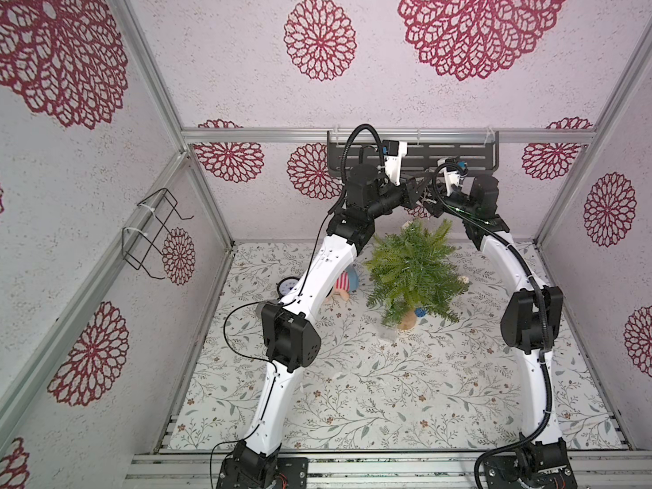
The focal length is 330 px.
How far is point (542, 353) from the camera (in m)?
0.656
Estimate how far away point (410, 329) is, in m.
0.996
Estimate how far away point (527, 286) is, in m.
0.646
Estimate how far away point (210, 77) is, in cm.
84.3
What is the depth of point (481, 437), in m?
0.810
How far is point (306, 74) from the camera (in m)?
0.836
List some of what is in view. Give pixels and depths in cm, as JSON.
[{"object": "small green christmas tree", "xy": [412, 270], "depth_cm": 76.4}, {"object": "clear battery box", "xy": [383, 332], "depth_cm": 96.2}, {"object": "small black alarm clock", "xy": [286, 284], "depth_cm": 107.5}]
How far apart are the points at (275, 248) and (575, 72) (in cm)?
104.4
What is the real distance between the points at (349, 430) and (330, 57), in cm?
92.3
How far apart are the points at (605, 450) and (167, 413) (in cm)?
112.6
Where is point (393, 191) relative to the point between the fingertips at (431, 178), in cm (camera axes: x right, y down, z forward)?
-9.3, 4.7, -5.9
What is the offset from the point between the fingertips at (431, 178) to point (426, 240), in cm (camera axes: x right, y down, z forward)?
-0.8, 14.5, 2.8
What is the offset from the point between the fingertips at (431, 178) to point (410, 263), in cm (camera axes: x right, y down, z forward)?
-5.1, 20.0, -0.6
